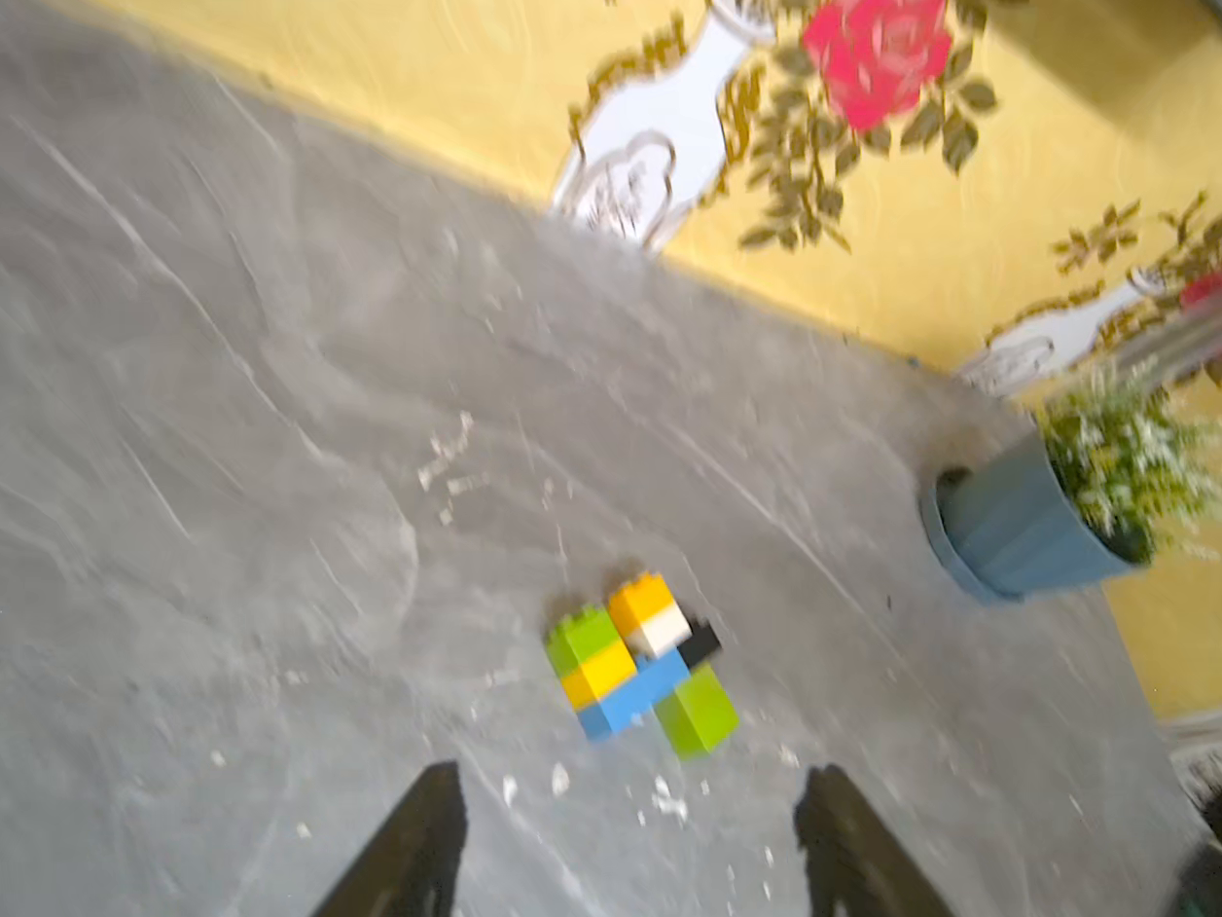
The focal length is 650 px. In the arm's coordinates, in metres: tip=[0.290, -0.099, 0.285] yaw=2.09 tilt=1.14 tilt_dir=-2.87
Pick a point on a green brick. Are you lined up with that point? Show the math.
Green brick: pixel (698, 715)
Spot straight below the gripper: (333, 880)
Offset right in the picture: about 0.186 m
Offset up in the picture: about 0.081 m
Picture right, in the arm's axes = (cos(yaw), sin(yaw)) = (cos(2.09), sin(2.09)) = (-0.496, 0.868)
Picture up, in the arm's axes = (-sin(yaw), cos(yaw)) = (-0.868, -0.496)
Move = offset right * picture right + offset up * picture up = 0.186 * (-0.496, 0.868) + 0.081 * (-0.868, -0.496) = (-0.163, 0.121) m
New position = tip + move = (0.290, -0.099) + (-0.163, 0.121) = (0.127, 0.022) m
Distance to move = sqrt((-0.163)^2 + 0.121^2) = 0.203 m
Lined up (within 0.02 m)? 0.203 >= 0.02, so no
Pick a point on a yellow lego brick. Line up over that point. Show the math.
Yellow lego brick: pixel (607, 671)
Spot straight below the gripper: (333, 880)
Offset right in the picture: about 0.123 m
Offset up in the picture: about 0.097 m
Picture right, in the arm's axes = (cos(yaw), sin(yaw)) = (cos(2.09), sin(2.09)) = (-0.496, 0.868)
Picture up, in the arm's axes = (-sin(yaw), cos(yaw)) = (-0.868, -0.496)
Move = offset right * picture right + offset up * picture up = 0.123 * (-0.496, 0.868) + 0.097 * (-0.868, -0.496) = (-0.145, 0.059) m
New position = tip + move = (0.290, -0.099) + (-0.145, 0.059) = (0.145, -0.040) m
Distance to move = sqrt((-0.145)^2 + 0.059^2) = 0.157 m
Already lined up (within 0.02 m)? 0.157 >= 0.02, so no
